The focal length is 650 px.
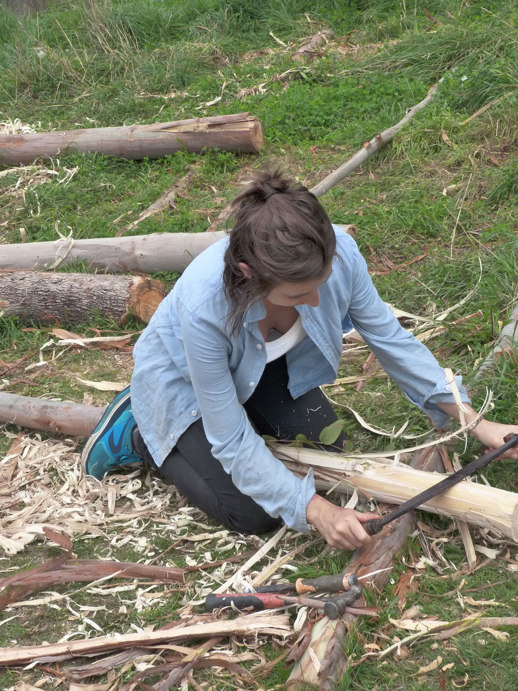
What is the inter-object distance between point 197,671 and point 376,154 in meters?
4.37

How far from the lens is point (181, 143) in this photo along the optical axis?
6.01 m

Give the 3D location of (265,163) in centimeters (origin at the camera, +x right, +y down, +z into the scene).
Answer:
(2, -64, 229)

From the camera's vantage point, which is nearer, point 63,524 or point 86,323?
point 63,524

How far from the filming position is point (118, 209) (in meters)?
5.62

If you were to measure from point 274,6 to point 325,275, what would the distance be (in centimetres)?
717

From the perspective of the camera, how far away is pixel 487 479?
2613mm

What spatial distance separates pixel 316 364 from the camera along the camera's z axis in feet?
9.05

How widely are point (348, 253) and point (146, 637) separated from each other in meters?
1.54

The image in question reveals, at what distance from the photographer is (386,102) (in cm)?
598

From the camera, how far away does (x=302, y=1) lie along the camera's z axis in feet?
26.5

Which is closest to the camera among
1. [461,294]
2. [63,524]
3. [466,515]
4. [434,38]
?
[466,515]

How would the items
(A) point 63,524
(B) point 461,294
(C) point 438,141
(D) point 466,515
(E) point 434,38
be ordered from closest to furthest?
(D) point 466,515
(A) point 63,524
(B) point 461,294
(C) point 438,141
(E) point 434,38

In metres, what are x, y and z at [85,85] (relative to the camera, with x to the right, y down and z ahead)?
(-2.05, -3.08, 7.72)

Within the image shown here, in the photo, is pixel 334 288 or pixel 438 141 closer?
pixel 334 288

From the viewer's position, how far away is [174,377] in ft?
8.73

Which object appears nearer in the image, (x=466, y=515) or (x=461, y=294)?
(x=466, y=515)

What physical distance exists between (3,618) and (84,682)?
20.2 inches

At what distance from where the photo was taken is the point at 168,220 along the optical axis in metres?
5.17

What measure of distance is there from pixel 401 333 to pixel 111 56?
663cm

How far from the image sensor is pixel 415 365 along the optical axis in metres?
2.52

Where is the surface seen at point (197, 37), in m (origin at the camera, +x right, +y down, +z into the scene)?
(-0.75, -3.73, 7.93)

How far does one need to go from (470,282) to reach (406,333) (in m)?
1.38
